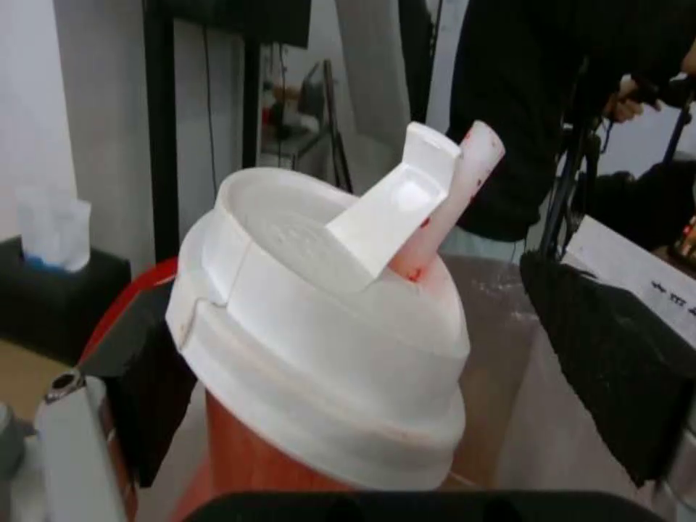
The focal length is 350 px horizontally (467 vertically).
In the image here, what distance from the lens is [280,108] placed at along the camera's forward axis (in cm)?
195.8

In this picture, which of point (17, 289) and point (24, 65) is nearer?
point (17, 289)

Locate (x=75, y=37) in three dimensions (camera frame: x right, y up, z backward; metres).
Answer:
(-0.483, 0.299, -0.626)

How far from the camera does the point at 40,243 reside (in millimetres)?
581

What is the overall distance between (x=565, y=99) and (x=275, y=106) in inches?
57.06

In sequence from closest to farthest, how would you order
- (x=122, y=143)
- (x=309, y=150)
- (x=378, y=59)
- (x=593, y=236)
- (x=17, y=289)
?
(x=593, y=236), (x=17, y=289), (x=122, y=143), (x=378, y=59), (x=309, y=150)

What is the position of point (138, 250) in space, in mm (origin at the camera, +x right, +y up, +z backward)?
(-512, 19, -866)

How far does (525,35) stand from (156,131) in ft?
2.828

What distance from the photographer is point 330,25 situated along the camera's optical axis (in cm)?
253.2

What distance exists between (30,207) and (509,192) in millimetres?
1034

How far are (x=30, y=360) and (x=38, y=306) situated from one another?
0.075 m

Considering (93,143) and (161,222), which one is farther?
(161,222)

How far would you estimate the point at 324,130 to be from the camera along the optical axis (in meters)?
2.375

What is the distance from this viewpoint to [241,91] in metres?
1.182

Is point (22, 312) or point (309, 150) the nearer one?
point (22, 312)

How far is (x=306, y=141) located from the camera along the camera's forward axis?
2.008 m

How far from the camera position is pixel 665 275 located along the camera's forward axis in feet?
0.697

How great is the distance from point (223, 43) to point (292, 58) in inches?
63.62

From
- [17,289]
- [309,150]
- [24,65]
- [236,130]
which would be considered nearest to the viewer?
[17,289]

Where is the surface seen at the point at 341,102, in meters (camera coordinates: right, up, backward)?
(-0.043, 0.921, -2.740)

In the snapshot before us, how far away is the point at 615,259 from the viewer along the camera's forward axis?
0.235 meters

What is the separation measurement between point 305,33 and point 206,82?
1.511ft

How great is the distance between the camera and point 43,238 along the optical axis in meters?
0.580
